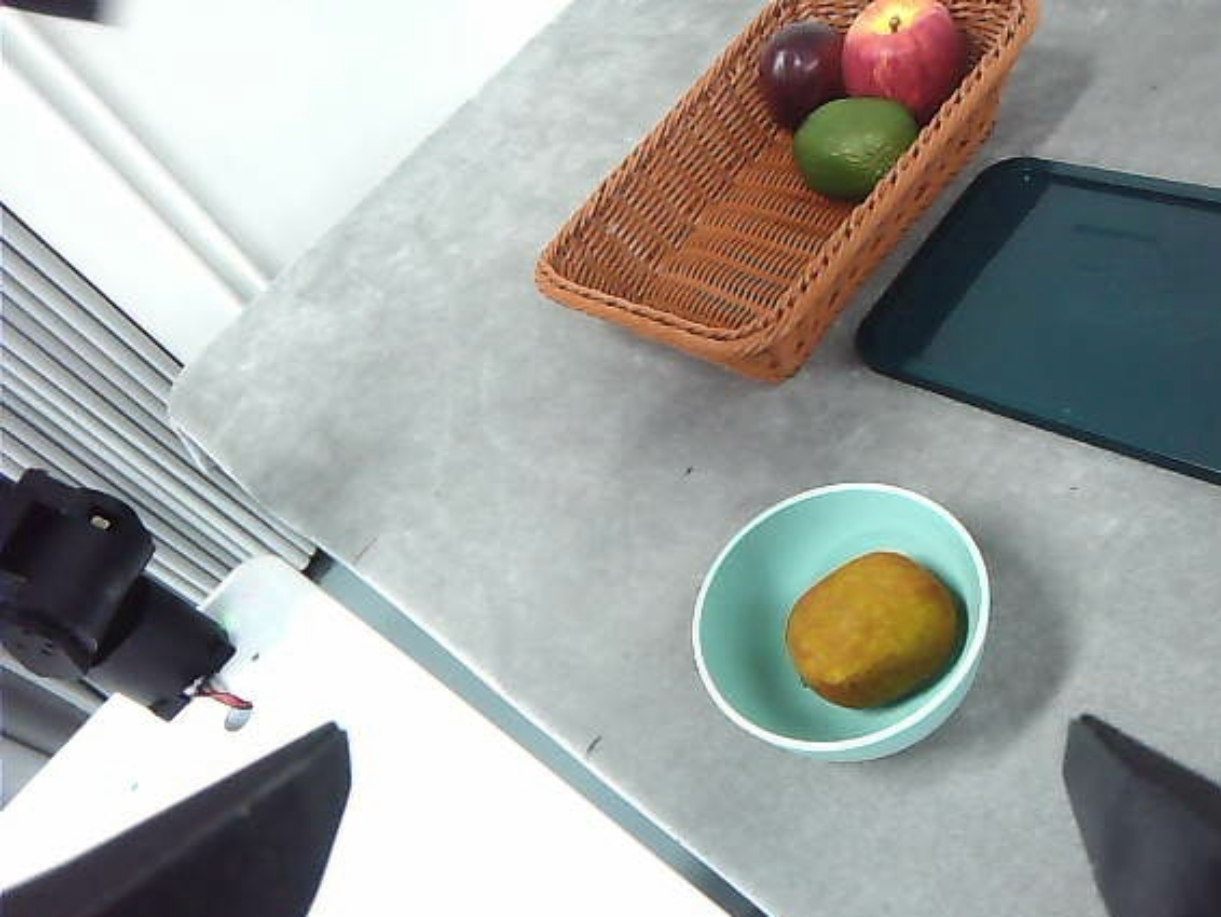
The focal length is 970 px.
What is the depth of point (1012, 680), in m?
0.403
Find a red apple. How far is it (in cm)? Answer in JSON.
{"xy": [904, 48], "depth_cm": 54.6}
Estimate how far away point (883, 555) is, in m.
0.408
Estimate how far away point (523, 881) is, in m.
0.435
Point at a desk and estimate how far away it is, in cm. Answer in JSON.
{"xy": [542, 477], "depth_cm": 56.9}
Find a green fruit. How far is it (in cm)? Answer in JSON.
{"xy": [857, 145], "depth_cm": 54.3}
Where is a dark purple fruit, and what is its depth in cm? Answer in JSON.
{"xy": [799, 65], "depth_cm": 58.8}
